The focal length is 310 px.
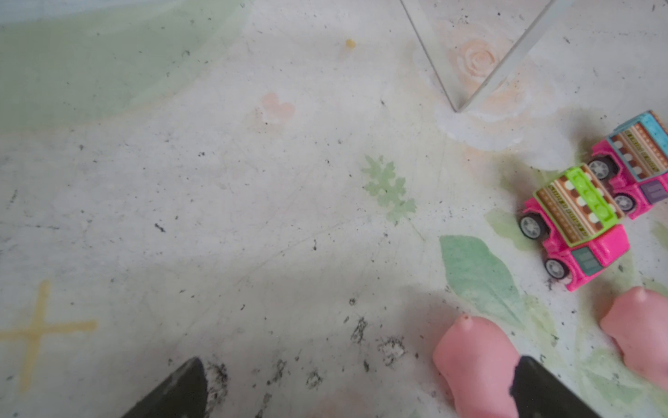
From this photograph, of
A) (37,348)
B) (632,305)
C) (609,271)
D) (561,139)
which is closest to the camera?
(37,348)

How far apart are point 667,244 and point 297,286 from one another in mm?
225

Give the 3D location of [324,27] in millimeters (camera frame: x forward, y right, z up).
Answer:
(176, -5, 97)

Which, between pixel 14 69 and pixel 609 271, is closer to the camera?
pixel 14 69

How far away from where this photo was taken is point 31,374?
0.111m

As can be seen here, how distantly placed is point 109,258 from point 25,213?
33mm

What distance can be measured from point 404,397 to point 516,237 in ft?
0.308

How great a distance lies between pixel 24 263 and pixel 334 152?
121 millimetres

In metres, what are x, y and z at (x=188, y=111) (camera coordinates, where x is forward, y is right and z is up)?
(0.147, -0.065, 0.042)

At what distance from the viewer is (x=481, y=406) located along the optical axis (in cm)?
10.9

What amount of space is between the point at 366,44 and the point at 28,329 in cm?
18.6

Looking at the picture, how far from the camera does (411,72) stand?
0.177 metres

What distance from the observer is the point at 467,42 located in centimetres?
19.4

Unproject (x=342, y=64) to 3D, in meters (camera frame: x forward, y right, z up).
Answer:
(0.170, 0.005, 0.074)

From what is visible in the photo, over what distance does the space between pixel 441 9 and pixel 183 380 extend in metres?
0.229

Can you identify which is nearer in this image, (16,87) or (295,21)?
(16,87)

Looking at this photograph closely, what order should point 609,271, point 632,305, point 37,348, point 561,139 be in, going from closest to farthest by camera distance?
1. point 37,348
2. point 632,305
3. point 609,271
4. point 561,139

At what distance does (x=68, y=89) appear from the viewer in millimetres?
141

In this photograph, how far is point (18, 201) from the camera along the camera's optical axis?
125mm

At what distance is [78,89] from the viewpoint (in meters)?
0.142

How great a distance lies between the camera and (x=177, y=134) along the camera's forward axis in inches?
5.63

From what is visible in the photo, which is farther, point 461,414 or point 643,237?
point 643,237

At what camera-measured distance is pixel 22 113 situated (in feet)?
0.442
